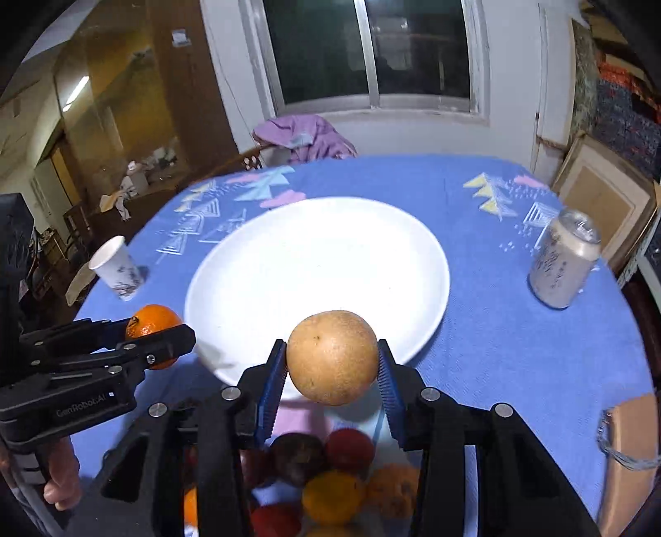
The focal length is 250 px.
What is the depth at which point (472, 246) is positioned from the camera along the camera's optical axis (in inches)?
10.71

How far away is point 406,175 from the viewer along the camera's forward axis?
1.336 ft

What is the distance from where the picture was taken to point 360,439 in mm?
137

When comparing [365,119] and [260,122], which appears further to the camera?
[260,122]

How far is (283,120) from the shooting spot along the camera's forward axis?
935 millimetres

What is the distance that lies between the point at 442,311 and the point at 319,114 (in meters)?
1.353

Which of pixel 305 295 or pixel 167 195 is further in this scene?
pixel 167 195

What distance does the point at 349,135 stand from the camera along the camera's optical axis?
1154 millimetres

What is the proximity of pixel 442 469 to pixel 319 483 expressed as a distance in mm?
105

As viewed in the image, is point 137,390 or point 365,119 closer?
point 137,390

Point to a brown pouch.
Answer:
[628,450]

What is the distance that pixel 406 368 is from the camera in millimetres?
91

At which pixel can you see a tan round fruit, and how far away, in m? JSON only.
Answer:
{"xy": [333, 357], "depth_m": 0.099}

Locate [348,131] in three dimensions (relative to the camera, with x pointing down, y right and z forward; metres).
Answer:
(-0.769, 0.081, 1.144)

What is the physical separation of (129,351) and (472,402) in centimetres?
22.5

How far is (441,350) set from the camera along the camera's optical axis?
0.639 ft

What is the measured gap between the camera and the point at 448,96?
959 millimetres

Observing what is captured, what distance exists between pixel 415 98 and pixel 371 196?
1.096m

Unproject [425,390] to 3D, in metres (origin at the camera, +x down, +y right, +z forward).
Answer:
(0.036, 0.031, 0.075)

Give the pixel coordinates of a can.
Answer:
(564,264)
